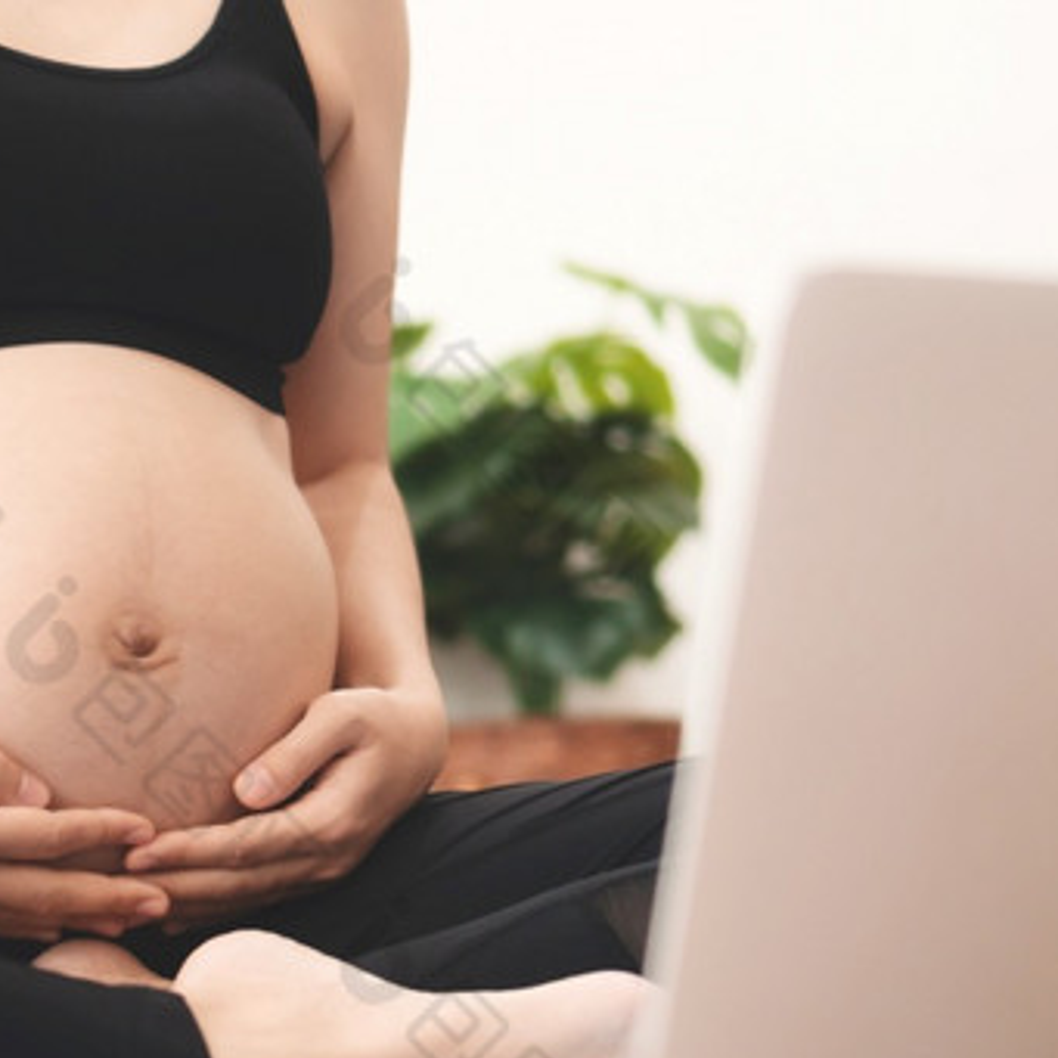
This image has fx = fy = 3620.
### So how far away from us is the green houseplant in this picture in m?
2.61 metres or so.

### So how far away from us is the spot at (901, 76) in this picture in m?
2.78 metres or so.

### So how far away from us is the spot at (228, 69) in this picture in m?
1.23 metres or so.

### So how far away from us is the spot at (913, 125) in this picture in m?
2.78 metres or so.

